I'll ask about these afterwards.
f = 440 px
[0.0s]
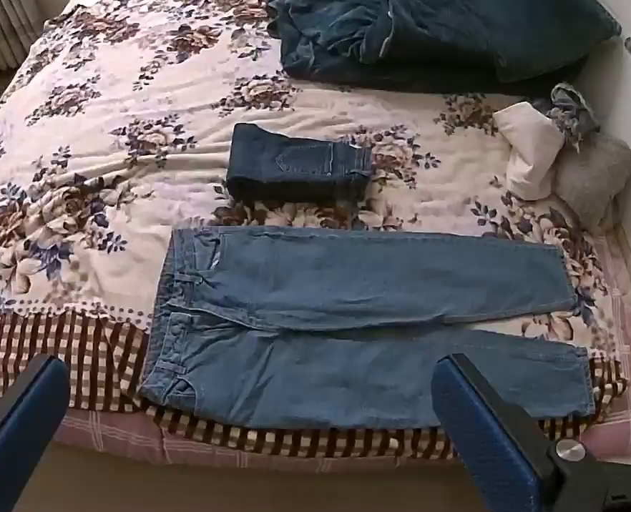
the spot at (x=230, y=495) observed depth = 109 centimetres.
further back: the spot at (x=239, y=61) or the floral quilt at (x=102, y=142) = The spot at (x=239, y=61).
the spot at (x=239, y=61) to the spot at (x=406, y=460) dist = 120 centimetres.
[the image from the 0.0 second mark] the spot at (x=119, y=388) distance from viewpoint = 73 centimetres.
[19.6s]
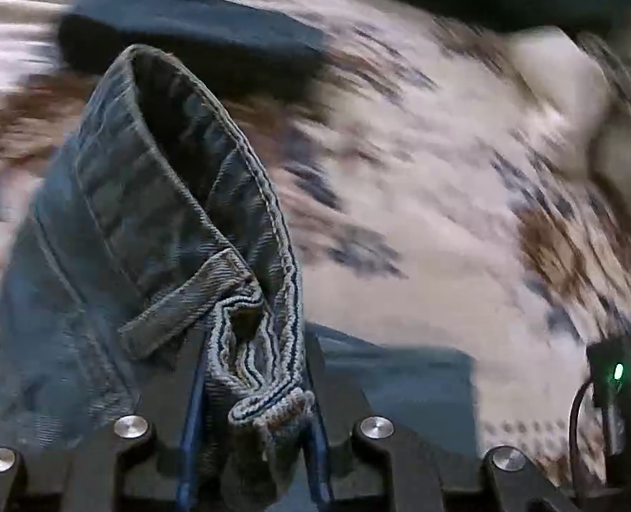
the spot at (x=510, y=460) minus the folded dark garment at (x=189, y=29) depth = -31 centimetres.
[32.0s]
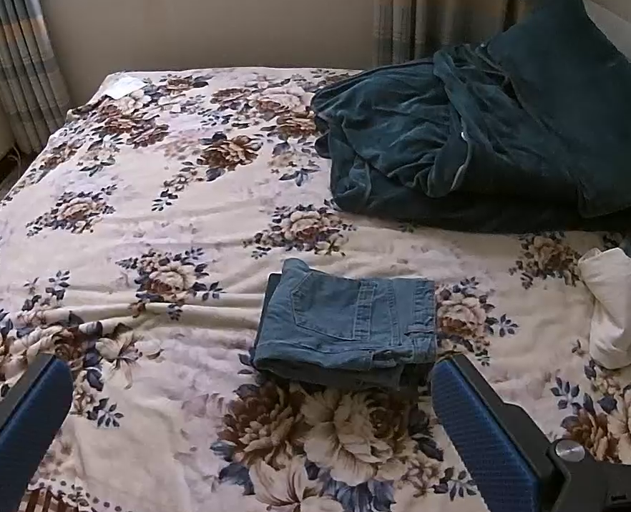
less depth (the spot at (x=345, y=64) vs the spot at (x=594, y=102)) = The spot at (x=594, y=102).
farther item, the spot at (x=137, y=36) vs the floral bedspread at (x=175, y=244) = The spot at (x=137, y=36).
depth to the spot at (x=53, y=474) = 59 centimetres.
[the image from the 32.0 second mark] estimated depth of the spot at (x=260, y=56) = 189 centimetres.
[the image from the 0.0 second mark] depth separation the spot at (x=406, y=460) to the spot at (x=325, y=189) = 21 centimetres.
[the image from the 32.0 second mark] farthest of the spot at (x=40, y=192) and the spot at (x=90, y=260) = The spot at (x=40, y=192).
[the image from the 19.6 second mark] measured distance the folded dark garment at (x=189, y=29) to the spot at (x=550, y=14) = 79 centimetres.
